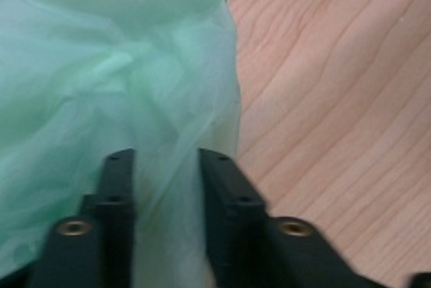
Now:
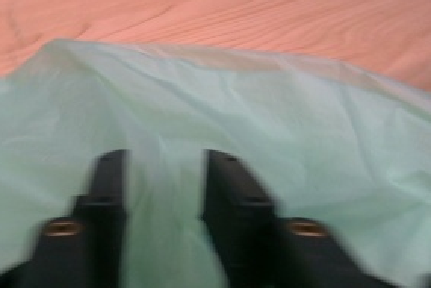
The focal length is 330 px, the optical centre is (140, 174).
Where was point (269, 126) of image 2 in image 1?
hidden
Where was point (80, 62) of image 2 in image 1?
out of view
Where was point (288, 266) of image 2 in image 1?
on the gripper
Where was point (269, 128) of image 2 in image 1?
hidden
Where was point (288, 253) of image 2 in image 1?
on the gripper
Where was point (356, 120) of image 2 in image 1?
hidden
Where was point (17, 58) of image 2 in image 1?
out of view
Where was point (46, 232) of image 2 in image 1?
on the gripper
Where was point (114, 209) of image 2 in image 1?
on the gripper
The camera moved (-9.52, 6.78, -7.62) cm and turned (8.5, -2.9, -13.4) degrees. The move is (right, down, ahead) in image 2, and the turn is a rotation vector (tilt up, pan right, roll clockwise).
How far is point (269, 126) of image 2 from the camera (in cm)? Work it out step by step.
Match in image 1: hidden, so can't triangulate
Depth by eye ≈ 18.6 cm
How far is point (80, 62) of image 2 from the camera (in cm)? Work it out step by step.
Match in image 1: out of view, so can't triangulate
Depth by eye ≈ 20.5 cm
